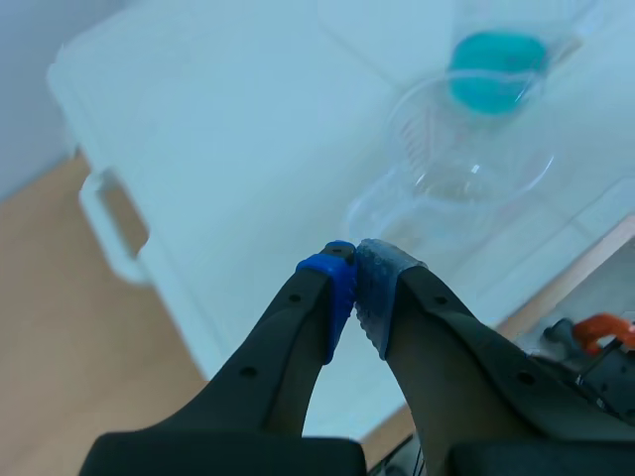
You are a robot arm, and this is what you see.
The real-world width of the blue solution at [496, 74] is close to 2.7 inches.
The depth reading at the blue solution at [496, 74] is 12.0 inches.
